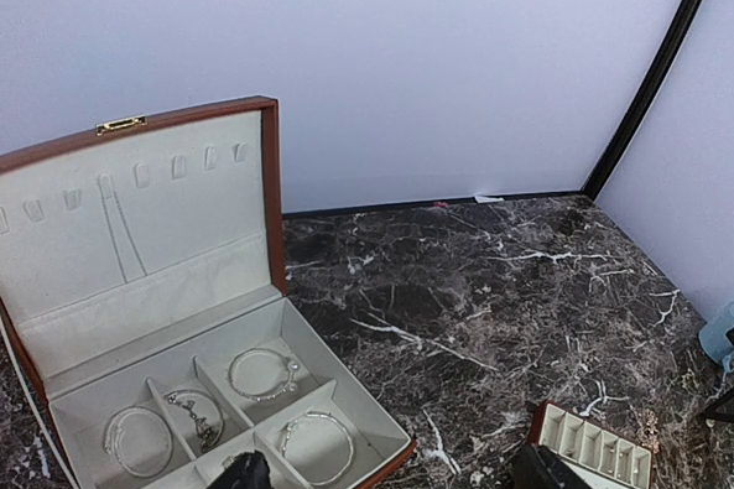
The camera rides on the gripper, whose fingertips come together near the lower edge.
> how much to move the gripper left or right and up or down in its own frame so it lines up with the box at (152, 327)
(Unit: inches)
7.4 inches to the left, 3.6 inches down
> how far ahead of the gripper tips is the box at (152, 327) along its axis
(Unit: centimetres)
18.4 centimetres
